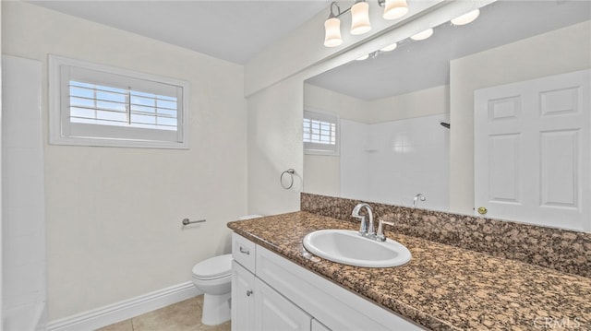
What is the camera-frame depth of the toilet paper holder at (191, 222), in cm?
225.8
